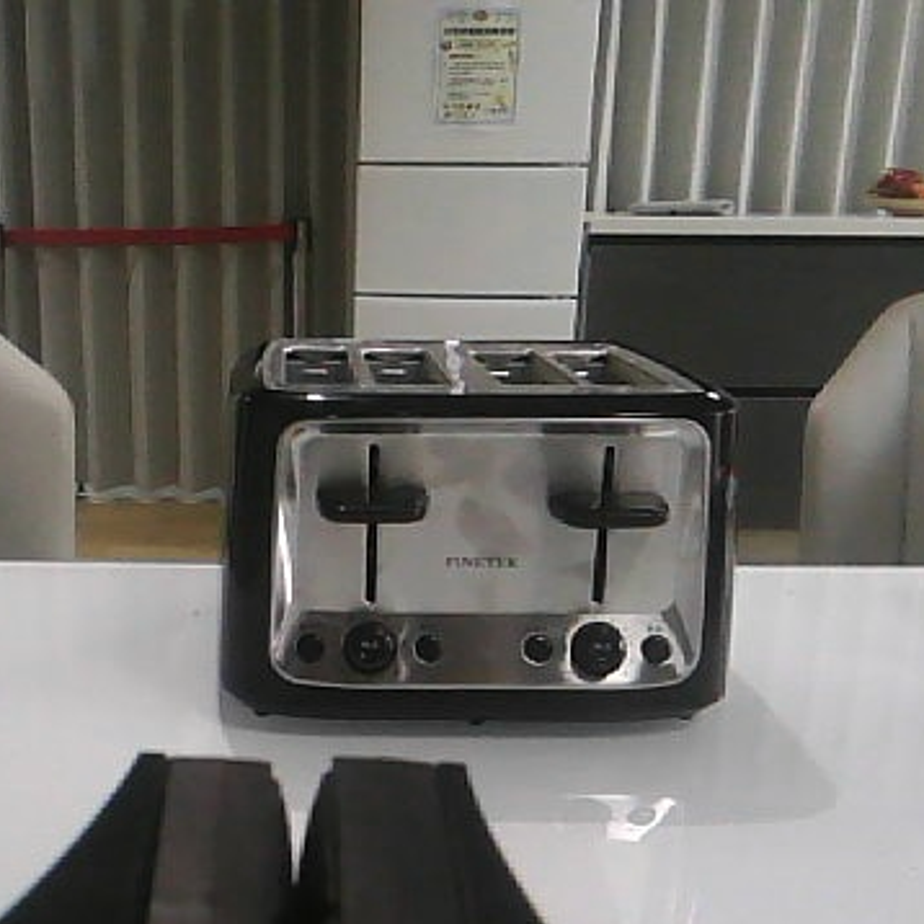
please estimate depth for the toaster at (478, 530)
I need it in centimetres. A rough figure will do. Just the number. 63
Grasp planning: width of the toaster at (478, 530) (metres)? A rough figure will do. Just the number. 0.25
